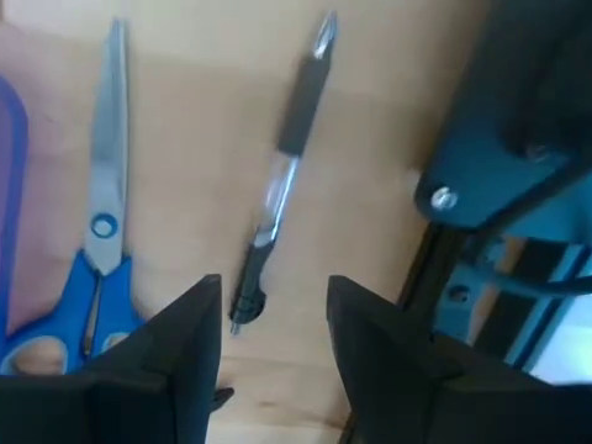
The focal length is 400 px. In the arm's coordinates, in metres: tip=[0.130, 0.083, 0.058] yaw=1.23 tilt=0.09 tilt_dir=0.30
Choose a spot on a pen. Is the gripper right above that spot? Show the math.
Pen: at (279, 185)
Where the gripper would land: (255, 200)
Error right in the image ≈ 0.010 m
Error up in the image ≈ 0.007 m
Image right, in the arm's axes = (cos(yaw), sin(yaw)) = (cos(1.23), sin(1.23)) = (0.334, 0.942)
Image up, in the arm's axes = (-sin(yaw), cos(yaw)) = (-0.942, 0.334)
Move = error right * image right + error up * image up = 0.010 * (0.334, 0.942) + 0.007 * (-0.942, 0.334) = (-0.003, 0.012) m
Target = tip + move = (0.130, 0.083) + (-0.003, 0.012) = (0.127, 0.095) m
Distance to move = sqrt((-0.003)^2 + 0.012^2) = 0.012 m
Lined up (within 0.02 m)? 0.012 < 0.02, so yes
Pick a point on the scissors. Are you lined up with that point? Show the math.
Scissors: at (101, 252)
Where the gripper would land: (255, 200)
Error right in the image ≈ -0.067 m
Error up in the image ≈ -0.022 m
Image right, in the arm's axes = (cos(yaw), sin(yaw)) = (cos(1.23), sin(1.23)) = (0.334, 0.942)
Image up, in the arm's axes = (-sin(yaw), cos(yaw)) = (-0.942, 0.334)
Move = error right * image right + error up * image up = -0.067 * (0.334, 0.942) + (-0.022) * (-0.942, 0.334) = (-0.002, -0.070) m
Target = tip + move = (0.130, 0.083) + (-0.002, -0.070) = (0.128, 0.013) m
Distance to move = sqrt((-0.002)^2 + (-0.070)^2) = 0.070 m
Lined up (within 0.02 m)? 0.070 >= 0.02, so no
